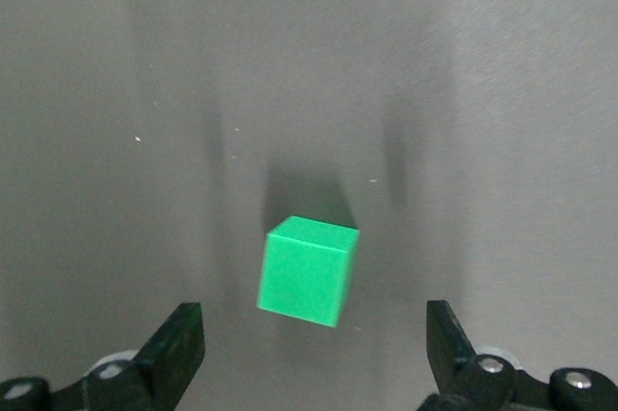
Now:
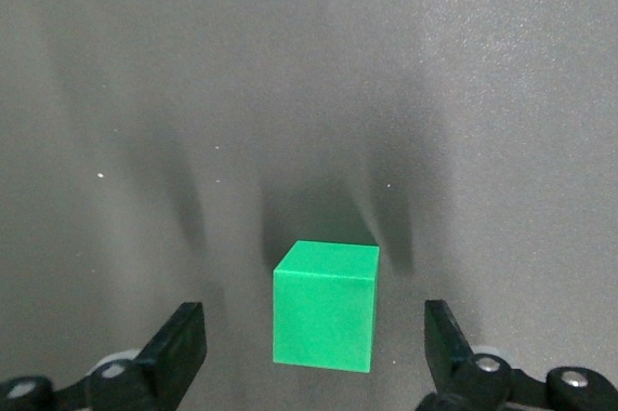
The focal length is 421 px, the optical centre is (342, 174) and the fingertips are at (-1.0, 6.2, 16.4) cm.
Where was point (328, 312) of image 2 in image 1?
[306, 273]
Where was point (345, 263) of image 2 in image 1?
[327, 237]
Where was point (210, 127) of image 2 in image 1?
[236, 108]
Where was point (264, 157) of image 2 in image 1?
[275, 142]
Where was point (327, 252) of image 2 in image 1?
[314, 228]
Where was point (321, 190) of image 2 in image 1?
[319, 177]
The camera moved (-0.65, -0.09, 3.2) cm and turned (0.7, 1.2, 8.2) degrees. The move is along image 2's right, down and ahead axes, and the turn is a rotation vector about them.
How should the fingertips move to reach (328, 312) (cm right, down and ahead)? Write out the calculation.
Match in image 1: (306, 273)
Lens distortion: small
Corrected for the turn = (306, 273) rotated by (-0.7, -1.2, -8.2) degrees = (312, 283)
Shift in y = 283 - 312 = -29 px
Pixels from centre = 283 - 174 = 109 px
Depth = (focal length * move down - pixels from centre * move ahead) / shift = (421 * (-0.09) - 109 * 3.2) / (-29) = (-37.89 - 348.8) / (-29) = -386.69 / (-29) = 13.3 cm
Right of the camera = (x - centre x) * depth / focal length = (328 - 342) * 13.3 / 421 = -0.4 cm
Down from the camera = (y - centre y) * depth / focal length = (312 - 174) * 13.3 / 421 = 4.4 cm
From the fingertips = (right, down, depth) - fingertips = (-0.4, 4.4, 13.3) - (-1.0, 6.2, 16.4) = (0.6, -1.8, -3.1) cm
If I closed now, would that point be between the fingertips? no
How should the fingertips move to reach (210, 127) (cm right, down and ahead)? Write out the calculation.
Match in image 1: (236, 108)
Lens distortion: small
Corrected for the turn = (236, 108) rotated by (-0.7, -1.2, -8.2) degrees = (219, 129)
Shift in x = 219 - 210 = 9 px, too small to triangulate
Estimated depth ~ 17.4 cm
Right of the camera = (x - centre x) * depth / focal length = (210 - 342) * 17.4 / 421 = -5.5 cm
Down from the camera = (y - centre y) * depth / focal length = (127 - 174) * 17.4 / 421 = -1.9 cm
From the fingertips = (right, down, depth) - fingertips = (-5.5, -1.9, 17.4) - (-1.0, 6.2, 16.4) = (-4.5, -8.1, 1.0) cm
If I closed now, would that point be between the fingertips? no
